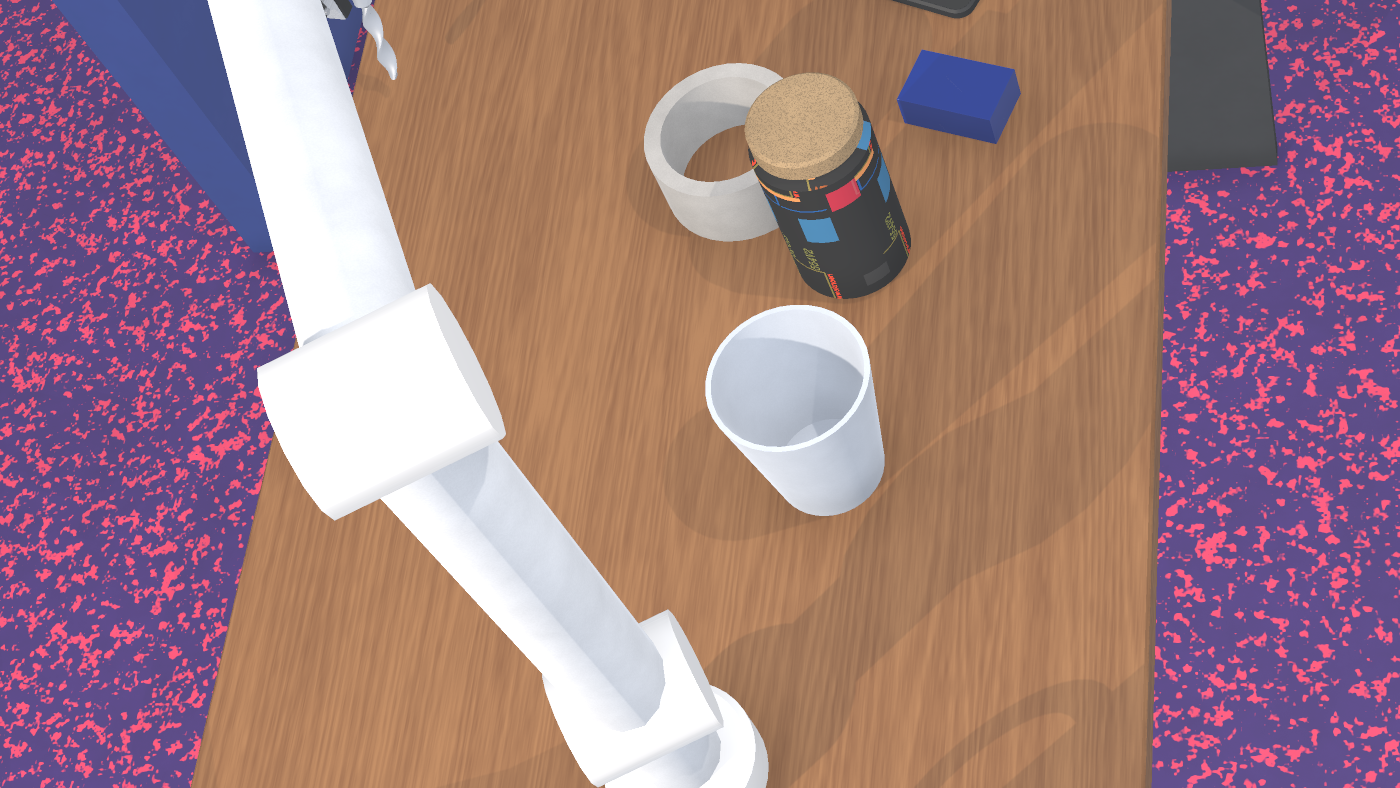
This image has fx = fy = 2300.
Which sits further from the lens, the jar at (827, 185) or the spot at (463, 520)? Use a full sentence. Between the spot at (463, 520) and the jar at (827, 185), the greater distance from the camera belongs to the jar at (827, 185).
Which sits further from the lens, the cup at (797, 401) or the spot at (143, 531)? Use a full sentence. Between the spot at (143, 531) and the cup at (797, 401), the greater distance from the camera belongs to the spot at (143, 531).
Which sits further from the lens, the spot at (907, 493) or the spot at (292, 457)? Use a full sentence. Between the spot at (292, 457) and the spot at (907, 493), the greater distance from the camera belongs to the spot at (907, 493).
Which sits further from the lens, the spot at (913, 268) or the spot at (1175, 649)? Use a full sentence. Between the spot at (1175, 649) and the spot at (913, 268), the greater distance from the camera belongs to the spot at (1175, 649).
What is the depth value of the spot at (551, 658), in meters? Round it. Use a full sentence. The range from the camera to the spot at (551, 658) is 1.0 m.
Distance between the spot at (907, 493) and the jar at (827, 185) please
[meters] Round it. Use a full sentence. The jar at (827, 185) lies at a distance from the spot at (907, 493) of about 0.2 m.
